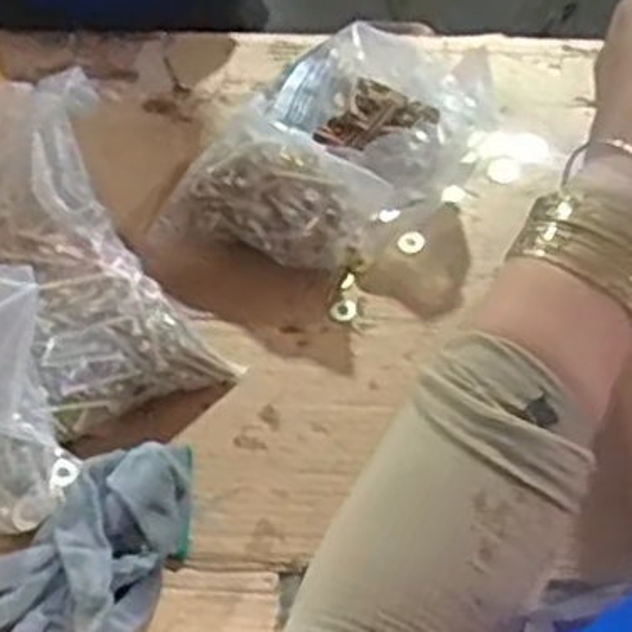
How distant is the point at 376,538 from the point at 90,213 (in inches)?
17.54

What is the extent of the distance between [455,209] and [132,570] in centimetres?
38.6

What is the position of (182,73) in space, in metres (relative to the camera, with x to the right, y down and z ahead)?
(-0.118, -0.214, 0.939)

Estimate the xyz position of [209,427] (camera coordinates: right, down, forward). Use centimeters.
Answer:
(-7.3, 7.7, 72.0)

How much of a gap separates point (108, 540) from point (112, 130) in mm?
397

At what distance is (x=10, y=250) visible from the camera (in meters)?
0.681

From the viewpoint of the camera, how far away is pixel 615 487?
2.191 feet

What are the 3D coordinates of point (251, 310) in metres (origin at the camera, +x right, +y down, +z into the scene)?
(-0.047, -0.003, 0.777)

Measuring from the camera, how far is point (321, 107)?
2.784 ft

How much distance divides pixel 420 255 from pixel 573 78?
26.4 cm

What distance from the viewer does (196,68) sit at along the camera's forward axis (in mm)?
948

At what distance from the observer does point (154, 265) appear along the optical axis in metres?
0.799

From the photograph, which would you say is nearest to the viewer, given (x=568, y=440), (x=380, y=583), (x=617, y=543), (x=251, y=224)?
(x=380, y=583)

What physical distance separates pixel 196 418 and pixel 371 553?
41.1 centimetres

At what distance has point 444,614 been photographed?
323 millimetres

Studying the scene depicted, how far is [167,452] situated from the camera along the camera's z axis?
66.2 centimetres

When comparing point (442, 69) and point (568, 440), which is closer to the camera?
point (568, 440)

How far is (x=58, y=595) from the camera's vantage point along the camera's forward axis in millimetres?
622

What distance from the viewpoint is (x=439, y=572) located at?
327mm

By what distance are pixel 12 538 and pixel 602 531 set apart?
383 mm

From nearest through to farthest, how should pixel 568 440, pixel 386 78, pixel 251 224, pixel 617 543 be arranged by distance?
pixel 568 440 → pixel 617 543 → pixel 251 224 → pixel 386 78

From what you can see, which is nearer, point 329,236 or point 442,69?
point 329,236
